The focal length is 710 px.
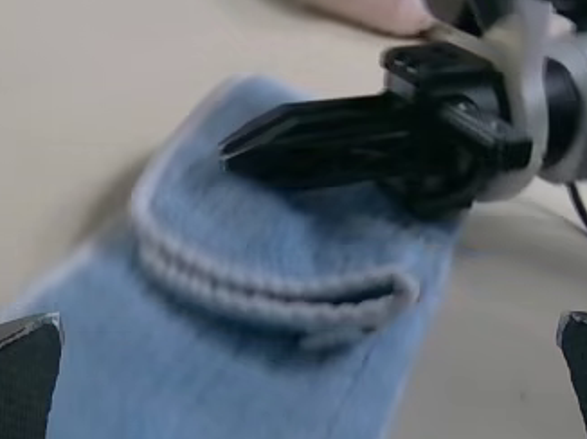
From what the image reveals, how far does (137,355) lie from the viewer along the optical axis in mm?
204

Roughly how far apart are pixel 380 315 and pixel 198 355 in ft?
0.199

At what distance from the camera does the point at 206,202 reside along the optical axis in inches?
10.60

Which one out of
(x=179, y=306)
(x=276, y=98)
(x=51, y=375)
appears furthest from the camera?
(x=276, y=98)

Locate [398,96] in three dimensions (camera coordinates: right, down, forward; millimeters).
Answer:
(41, -48, 287)

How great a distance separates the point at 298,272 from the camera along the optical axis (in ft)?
0.812

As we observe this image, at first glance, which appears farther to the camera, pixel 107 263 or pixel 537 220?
pixel 537 220

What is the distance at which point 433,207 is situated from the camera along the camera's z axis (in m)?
0.290

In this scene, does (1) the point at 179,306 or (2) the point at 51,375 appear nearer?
(2) the point at 51,375

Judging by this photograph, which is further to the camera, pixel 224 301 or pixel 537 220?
pixel 537 220

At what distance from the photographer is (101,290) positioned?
22.8cm

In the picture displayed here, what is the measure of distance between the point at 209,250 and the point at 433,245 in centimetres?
9.4

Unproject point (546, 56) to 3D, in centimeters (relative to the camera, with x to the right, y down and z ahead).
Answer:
(10.4, -6.7, 30.7)

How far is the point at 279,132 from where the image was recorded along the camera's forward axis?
0.284m

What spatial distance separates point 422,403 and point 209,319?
74 millimetres

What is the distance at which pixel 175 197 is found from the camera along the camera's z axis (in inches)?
10.56

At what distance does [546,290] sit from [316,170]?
117 mm

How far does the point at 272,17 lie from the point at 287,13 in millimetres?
27

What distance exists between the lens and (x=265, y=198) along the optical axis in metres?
0.280

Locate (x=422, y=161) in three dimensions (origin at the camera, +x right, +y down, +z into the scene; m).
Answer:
(0.050, -0.022, 0.283)

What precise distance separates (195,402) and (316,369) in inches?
1.69

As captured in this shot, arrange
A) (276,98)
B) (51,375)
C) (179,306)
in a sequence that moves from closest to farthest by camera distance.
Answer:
(51,375) → (179,306) → (276,98)

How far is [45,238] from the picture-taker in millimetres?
256
